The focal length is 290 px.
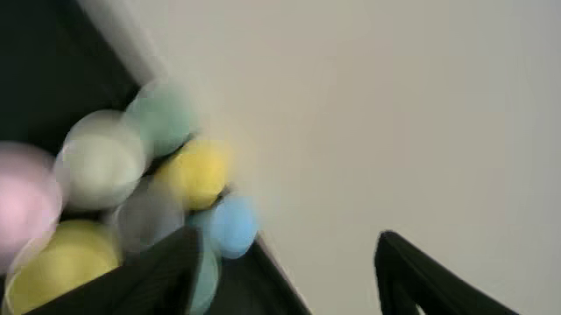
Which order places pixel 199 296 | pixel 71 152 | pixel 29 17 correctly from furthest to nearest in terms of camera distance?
pixel 29 17, pixel 199 296, pixel 71 152

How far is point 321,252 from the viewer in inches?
16.63

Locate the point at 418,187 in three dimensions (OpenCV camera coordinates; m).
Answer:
(0.159, 0.033, 0.312)

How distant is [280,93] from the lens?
320 millimetres

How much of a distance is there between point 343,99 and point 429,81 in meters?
0.08

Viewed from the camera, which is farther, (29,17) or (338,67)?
(29,17)

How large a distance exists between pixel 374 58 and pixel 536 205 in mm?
215

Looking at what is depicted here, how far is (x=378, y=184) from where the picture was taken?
0.33 meters

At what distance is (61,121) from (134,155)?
12.5 centimetres

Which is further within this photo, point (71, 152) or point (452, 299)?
point (71, 152)

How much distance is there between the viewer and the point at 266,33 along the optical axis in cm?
29.5

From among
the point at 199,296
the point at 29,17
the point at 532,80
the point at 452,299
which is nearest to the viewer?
the point at 452,299

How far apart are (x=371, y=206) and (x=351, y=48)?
0.617ft

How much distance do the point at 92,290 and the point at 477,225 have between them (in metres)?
0.36

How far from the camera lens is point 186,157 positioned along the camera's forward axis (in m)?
0.41

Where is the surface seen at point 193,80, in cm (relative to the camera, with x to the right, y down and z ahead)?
(-10.2, -9.9, 35.8)

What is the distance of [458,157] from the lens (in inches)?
11.06

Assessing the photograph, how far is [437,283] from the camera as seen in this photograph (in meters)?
0.07

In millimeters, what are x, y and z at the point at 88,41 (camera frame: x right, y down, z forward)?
(-258, -163, 392)

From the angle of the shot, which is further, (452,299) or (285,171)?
(285,171)

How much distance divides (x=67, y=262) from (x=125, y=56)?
0.27m

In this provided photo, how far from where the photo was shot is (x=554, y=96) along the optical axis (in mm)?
230

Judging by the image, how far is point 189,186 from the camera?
15.16 inches
